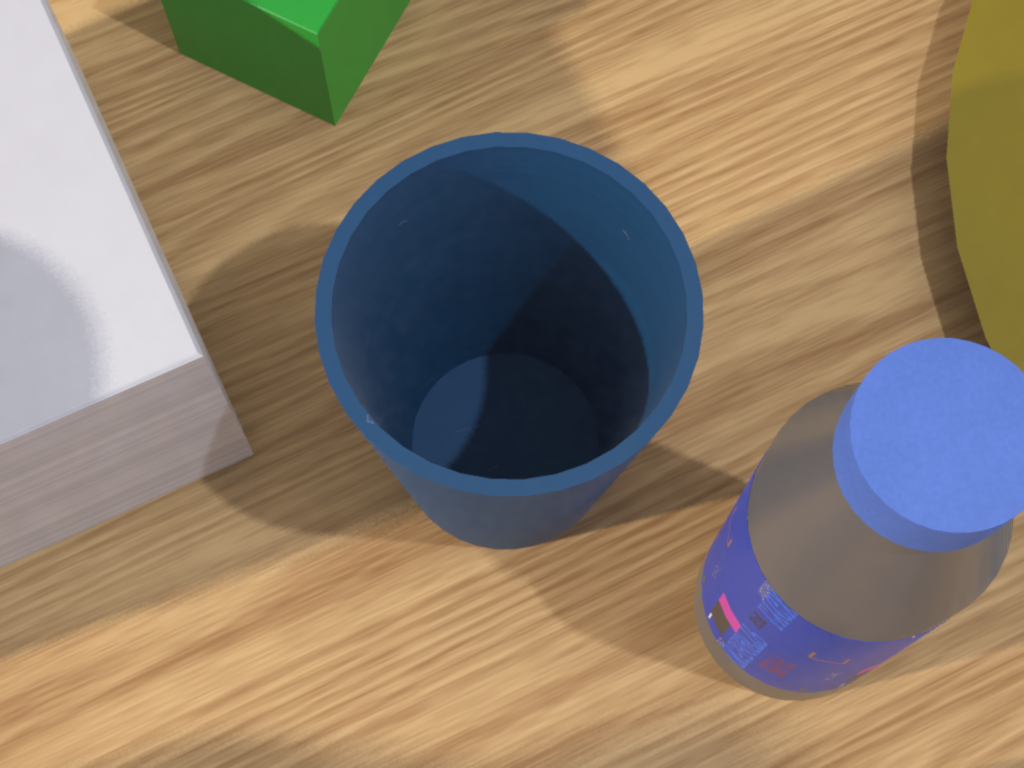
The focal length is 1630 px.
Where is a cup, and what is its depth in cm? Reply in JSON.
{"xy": [508, 329], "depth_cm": 37.3}
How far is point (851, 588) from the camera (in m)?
0.267
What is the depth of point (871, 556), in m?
0.258
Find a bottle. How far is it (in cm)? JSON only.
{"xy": [867, 521], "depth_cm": 24.9}
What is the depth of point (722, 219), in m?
0.400
